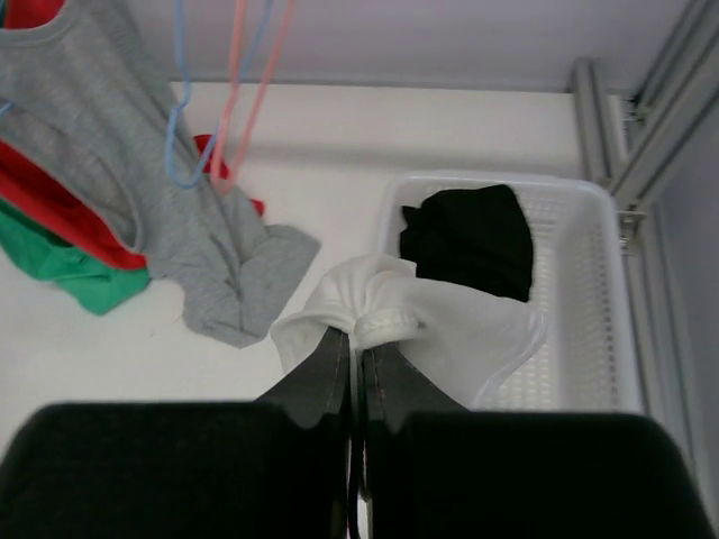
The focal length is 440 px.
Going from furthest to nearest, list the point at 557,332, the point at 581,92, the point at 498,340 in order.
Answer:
the point at 581,92, the point at 557,332, the point at 498,340

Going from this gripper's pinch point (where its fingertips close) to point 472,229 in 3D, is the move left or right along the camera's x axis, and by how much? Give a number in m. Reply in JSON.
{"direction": "right", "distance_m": 0.128}

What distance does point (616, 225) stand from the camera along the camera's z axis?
18.92 inches

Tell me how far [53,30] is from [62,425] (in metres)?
0.537

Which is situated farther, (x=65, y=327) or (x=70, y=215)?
(x=65, y=327)

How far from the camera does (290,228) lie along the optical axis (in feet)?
2.141

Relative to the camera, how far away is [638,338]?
1.704 ft

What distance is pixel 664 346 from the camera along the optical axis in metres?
0.524

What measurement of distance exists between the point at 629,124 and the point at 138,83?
72.0 cm

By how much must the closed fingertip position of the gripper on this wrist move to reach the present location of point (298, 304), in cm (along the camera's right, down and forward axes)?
(-8.4, 2.3, 44.7)

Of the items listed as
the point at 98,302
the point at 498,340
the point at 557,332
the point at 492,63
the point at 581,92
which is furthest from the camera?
the point at 492,63

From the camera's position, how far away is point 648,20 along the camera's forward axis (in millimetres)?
635

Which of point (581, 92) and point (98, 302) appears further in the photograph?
point (581, 92)

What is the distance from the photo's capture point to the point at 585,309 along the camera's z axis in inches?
19.34

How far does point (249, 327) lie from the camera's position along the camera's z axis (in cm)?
58.5

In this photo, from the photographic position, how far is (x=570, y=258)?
548 mm

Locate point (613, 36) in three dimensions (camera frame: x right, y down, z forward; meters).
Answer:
(0.387, -0.365, 0.663)

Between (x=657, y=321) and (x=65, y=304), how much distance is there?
808 mm

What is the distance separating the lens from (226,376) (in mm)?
560

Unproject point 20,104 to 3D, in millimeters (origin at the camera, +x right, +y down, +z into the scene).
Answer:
(-306, -153, 391)

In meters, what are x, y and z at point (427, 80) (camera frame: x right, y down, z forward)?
(0.120, -0.352, 0.787)

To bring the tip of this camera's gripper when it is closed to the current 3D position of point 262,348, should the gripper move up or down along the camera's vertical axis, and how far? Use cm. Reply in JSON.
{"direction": "down", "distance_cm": 7.8}

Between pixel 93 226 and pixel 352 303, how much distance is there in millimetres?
562

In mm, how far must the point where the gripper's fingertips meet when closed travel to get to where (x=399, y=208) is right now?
416

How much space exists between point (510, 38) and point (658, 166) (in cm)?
36.2

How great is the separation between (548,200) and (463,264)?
5.57 inches

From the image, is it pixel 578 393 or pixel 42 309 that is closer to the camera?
pixel 578 393
